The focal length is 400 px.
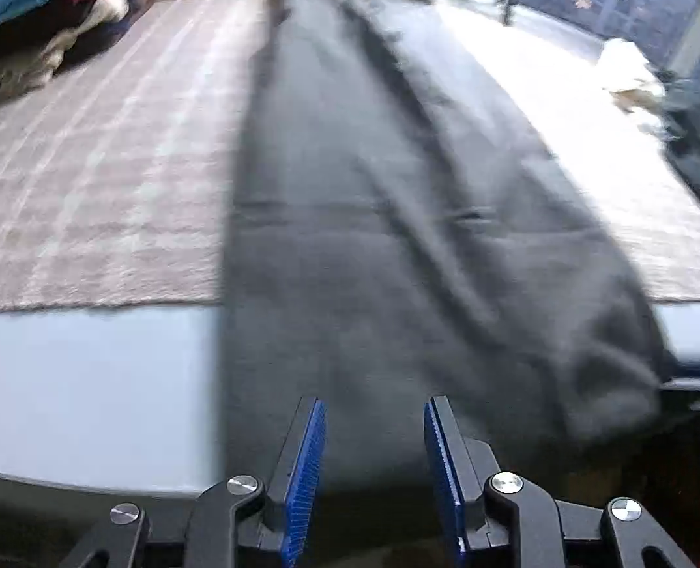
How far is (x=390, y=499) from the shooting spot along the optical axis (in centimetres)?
12.7

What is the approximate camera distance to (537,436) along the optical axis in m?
0.135

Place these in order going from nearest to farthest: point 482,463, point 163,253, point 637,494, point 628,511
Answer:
point 628,511
point 482,463
point 637,494
point 163,253

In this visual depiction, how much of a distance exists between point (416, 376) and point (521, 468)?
5.5 centimetres

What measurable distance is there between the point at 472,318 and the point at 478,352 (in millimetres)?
16

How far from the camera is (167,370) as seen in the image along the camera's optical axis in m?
0.146

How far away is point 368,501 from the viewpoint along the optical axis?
0.125 metres

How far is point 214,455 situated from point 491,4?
83.6cm

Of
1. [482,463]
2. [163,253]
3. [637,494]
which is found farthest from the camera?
[163,253]

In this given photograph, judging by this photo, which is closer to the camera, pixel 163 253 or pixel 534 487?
pixel 534 487

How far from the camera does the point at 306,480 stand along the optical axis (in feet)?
0.274

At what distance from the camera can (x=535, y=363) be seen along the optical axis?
0.152m

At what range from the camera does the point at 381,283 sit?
172 millimetres

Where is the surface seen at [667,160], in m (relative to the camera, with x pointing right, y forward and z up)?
(0.362, 0.337, 0.149)

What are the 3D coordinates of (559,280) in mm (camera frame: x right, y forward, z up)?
(104, 180, 3)

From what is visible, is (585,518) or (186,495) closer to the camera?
(585,518)

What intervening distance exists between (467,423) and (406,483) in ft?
0.108

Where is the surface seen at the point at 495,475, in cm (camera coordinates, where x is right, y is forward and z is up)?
(3.0, 7.4, -4.0)

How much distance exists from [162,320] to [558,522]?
6.24 inches

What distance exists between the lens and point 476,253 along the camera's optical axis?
0.185 meters

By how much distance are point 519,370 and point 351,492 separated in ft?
0.271

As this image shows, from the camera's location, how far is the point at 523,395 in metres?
0.145

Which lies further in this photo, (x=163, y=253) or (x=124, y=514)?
(x=163, y=253)
